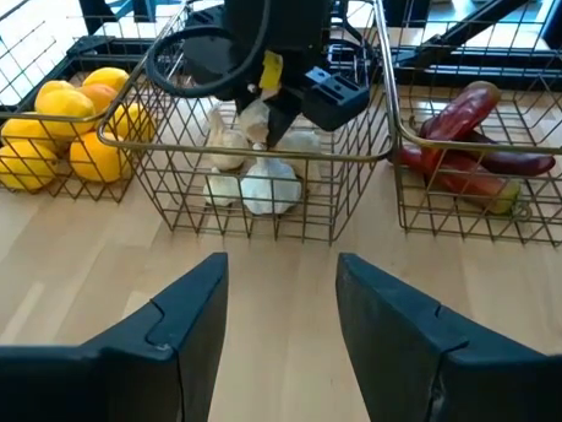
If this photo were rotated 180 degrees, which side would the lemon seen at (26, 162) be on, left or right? right
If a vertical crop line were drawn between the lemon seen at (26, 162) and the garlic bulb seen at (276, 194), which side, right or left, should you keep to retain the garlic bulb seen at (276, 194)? right
